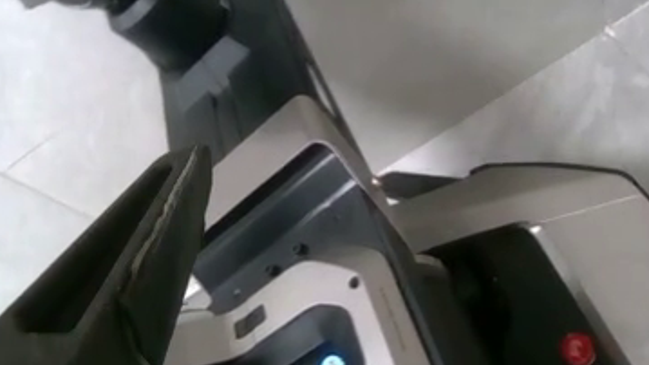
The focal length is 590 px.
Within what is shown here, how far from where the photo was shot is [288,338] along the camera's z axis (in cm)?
46.8

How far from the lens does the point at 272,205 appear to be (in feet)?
1.641

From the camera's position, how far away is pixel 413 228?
70.0cm

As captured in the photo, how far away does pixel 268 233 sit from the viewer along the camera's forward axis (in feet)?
1.684

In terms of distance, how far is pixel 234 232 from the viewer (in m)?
0.513

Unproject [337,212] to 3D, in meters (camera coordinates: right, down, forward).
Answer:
(0.011, 0.025, 0.503)

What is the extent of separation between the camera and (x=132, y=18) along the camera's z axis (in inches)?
21.58

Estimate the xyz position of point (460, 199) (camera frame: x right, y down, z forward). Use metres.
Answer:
(0.165, 0.021, 0.709)

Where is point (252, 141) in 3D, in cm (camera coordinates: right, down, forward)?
(-6.1, -3.5, 51.8)

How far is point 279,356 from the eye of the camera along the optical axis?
464mm

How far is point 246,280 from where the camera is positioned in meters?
0.522

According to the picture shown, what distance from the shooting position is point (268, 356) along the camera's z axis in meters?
0.465
